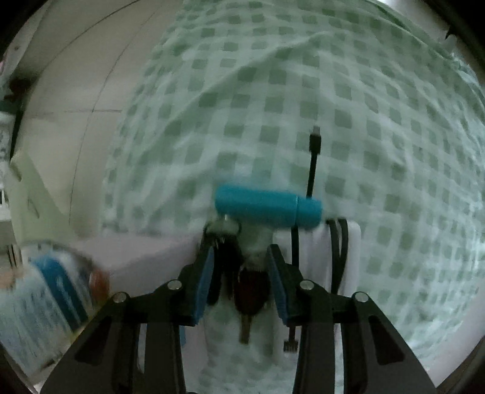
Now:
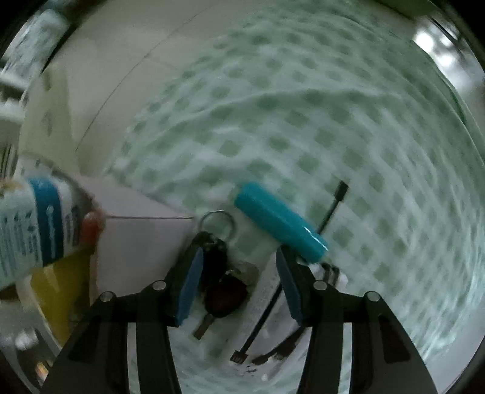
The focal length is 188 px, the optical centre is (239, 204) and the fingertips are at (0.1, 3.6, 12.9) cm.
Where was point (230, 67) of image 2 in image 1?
[165, 85]
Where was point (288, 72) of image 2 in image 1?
[216, 64]
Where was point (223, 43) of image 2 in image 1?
[151, 67]
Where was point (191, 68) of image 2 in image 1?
[133, 103]
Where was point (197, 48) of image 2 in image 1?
[131, 83]
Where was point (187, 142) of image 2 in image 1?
[155, 169]
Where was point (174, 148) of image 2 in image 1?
[146, 179]
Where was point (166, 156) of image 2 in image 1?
[143, 189]
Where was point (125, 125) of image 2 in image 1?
[101, 179]
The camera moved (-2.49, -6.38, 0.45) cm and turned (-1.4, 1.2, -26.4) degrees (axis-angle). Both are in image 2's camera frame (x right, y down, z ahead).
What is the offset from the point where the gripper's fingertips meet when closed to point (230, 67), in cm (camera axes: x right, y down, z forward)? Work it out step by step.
Same point in image 1: (165, 85)
Lens distortion: too large to triangulate
Estimated depth ≈ 15.7 cm
Right of the camera ≈ -0.9 cm
Down from the camera ≈ -14.3 cm
From the fingertips = (right, down, depth) - fingertips = (-0.9, -14.3, 15.7) - (0.1, 3.6, 12.9) = (-1.0, -17.9, 2.8) cm
Between the fingers? no
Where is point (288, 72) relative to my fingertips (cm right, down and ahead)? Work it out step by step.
Same point in image 1: (216, 64)
Lens distortion: too large to triangulate
Estimated depth ≈ 14.0 cm
Right of the camera ≈ 4.6 cm
Down from the camera ≈ -12.4 cm
From the fingertips = (right, down, depth) - fingertips = (4.6, -12.4, 14.0) - (0.1, 3.6, 12.9) = (4.5, -16.0, 1.1) cm
Between the fingers? no
